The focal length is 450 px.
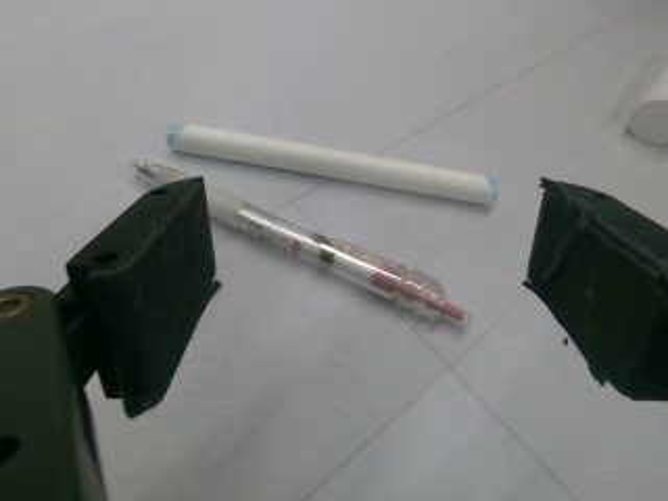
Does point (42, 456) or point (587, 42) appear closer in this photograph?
point (42, 456)

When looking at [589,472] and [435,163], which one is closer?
[589,472]

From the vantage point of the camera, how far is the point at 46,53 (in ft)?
0.78

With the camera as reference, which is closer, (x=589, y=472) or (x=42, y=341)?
(x=42, y=341)

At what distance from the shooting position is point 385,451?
142mm

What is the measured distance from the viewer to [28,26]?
0.25 m

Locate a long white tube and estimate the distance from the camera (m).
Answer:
(335, 163), 0.198 m

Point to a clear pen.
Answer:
[318,249]

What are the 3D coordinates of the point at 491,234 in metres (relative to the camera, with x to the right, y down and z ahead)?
(0.068, -0.007, 0.192)

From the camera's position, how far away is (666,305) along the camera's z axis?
72mm

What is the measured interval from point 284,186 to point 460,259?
0.266ft

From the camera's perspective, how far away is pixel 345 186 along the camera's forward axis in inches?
7.95

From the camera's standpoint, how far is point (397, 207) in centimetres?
19.8

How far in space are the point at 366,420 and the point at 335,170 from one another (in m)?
0.10

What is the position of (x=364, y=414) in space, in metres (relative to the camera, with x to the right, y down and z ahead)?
(0.010, 0.054, 0.148)

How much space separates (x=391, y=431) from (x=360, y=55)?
0.20 meters

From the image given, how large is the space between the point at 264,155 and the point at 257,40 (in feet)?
0.32

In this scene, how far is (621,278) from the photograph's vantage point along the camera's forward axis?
80 mm

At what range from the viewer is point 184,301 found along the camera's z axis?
0.10 metres
